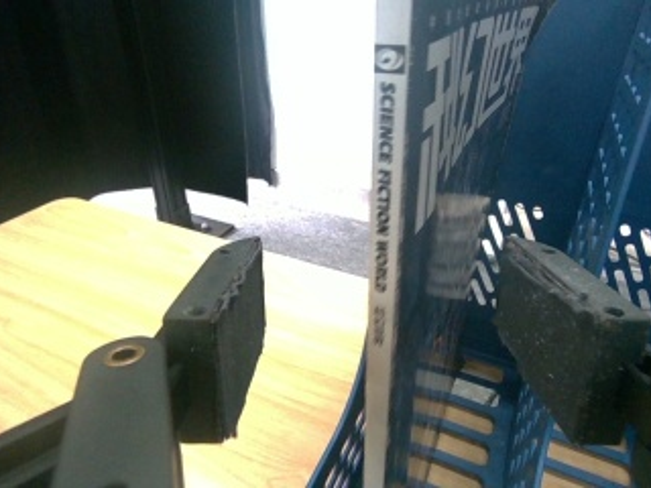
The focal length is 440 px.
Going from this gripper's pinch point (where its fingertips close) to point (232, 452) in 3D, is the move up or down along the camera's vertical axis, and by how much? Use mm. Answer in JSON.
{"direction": "down", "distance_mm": 126}

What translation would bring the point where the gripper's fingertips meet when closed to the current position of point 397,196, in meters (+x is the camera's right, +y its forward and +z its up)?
(0.001, -0.025, 0.016)

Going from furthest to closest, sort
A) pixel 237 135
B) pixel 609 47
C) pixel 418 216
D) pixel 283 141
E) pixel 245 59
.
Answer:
pixel 283 141 → pixel 245 59 → pixel 237 135 → pixel 609 47 → pixel 418 216

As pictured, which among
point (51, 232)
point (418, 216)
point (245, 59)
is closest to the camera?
point (418, 216)

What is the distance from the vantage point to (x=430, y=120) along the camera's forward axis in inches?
3.64

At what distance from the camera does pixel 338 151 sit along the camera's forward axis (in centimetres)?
182.9

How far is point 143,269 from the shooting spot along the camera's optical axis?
45.2 centimetres

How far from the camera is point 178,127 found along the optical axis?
4.808 feet

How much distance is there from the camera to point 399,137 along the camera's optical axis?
0.081m

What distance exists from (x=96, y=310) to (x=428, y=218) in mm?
374

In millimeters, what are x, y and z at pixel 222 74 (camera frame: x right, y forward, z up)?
(-304, 1322, 505)

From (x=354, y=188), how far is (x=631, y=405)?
1.843 meters

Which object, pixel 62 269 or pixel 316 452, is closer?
pixel 316 452

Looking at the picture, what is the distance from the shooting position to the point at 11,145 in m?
1.193

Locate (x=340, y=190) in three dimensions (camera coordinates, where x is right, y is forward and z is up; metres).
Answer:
(0.068, 1.917, 0.234)

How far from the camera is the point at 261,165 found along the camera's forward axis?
76.34 inches

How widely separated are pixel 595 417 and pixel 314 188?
6.295ft

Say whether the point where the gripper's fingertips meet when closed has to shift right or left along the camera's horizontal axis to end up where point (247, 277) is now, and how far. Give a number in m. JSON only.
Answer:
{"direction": "left", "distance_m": 0.028}

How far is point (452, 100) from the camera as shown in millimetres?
105

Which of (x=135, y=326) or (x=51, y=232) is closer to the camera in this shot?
(x=135, y=326)

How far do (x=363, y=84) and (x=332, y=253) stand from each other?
64.6cm

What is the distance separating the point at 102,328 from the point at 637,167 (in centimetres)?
40.3

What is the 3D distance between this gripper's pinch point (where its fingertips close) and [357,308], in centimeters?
29.3

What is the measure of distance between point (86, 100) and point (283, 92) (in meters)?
0.728

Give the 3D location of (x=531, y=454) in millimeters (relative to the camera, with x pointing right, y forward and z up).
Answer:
(88, 185, -90)

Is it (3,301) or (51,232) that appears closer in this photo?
(3,301)

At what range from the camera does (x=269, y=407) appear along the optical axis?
311 millimetres
